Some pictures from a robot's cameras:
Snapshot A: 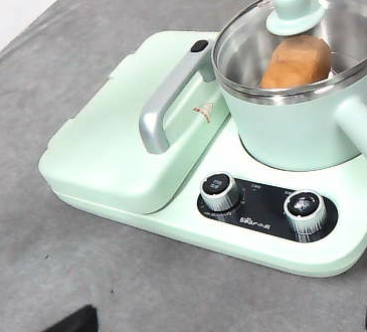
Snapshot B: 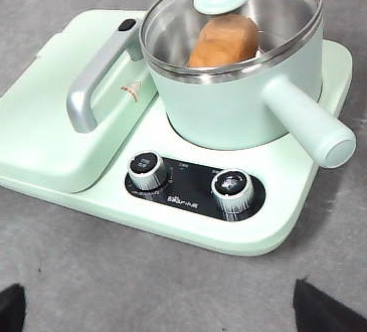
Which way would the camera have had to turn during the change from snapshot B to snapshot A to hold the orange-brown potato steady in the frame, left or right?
Right

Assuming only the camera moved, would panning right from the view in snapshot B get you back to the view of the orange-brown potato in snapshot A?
No

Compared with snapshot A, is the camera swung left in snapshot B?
No

